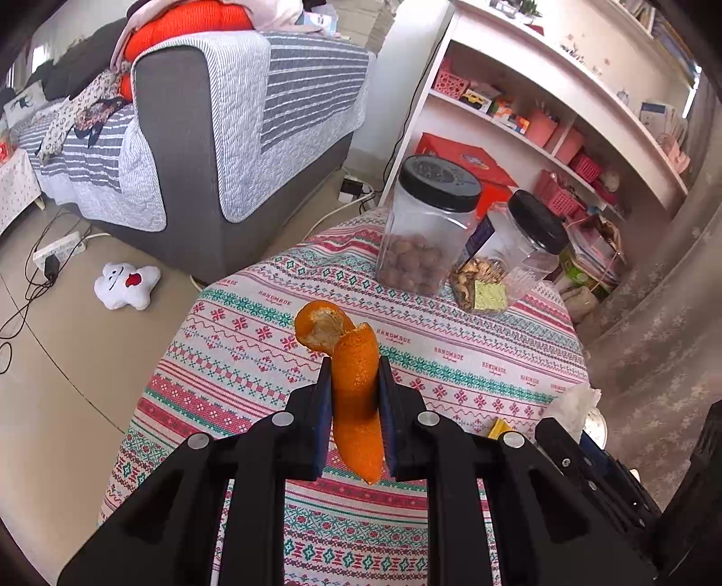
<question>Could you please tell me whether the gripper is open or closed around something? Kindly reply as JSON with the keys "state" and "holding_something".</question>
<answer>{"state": "closed", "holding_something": true}</answer>
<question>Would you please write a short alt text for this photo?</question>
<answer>A black gripper holds a piece of orange peel above a table with a colourful patterned cloth, with jars, a sofa and shelves behind.</answer>
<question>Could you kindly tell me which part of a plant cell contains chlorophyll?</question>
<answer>The chloroplasts</answer>
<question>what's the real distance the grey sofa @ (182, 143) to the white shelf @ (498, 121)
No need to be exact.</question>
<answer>0.90 m</answer>
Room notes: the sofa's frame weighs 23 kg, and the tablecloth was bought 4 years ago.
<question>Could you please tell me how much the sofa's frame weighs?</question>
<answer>The sofa's frame weighs 23 kg.</answer>
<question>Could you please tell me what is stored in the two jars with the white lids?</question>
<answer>The lids of the two jars are actually black, and one jar holds round brown items while the other holds a mix of small pieces and packets.</answer>
